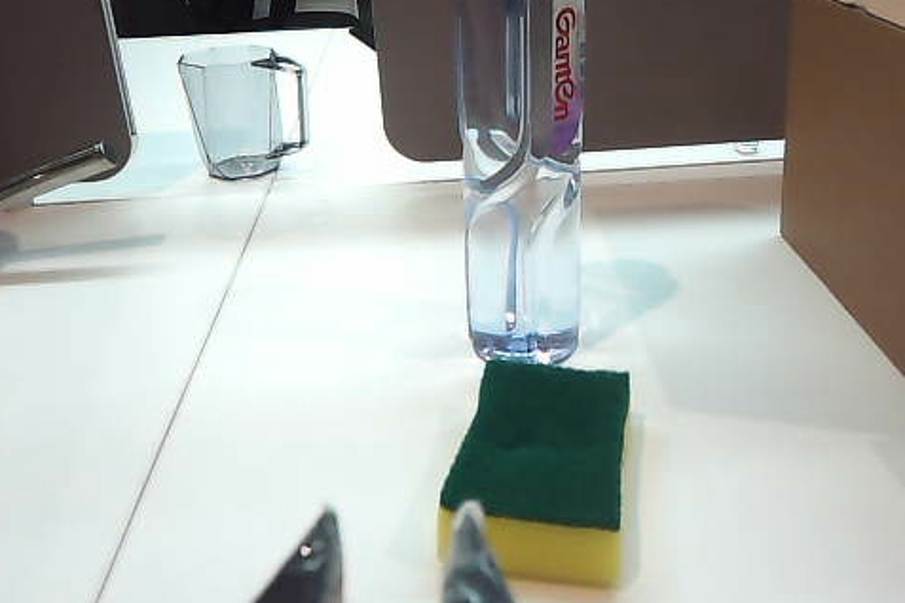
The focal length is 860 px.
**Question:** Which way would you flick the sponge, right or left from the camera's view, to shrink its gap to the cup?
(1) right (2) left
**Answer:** 2

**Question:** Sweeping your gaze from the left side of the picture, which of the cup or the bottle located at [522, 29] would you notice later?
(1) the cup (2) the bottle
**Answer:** 2

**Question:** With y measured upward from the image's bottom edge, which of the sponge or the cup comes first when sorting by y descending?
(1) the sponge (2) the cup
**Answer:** 2

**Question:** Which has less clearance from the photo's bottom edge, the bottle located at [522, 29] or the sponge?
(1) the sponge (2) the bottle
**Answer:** 1

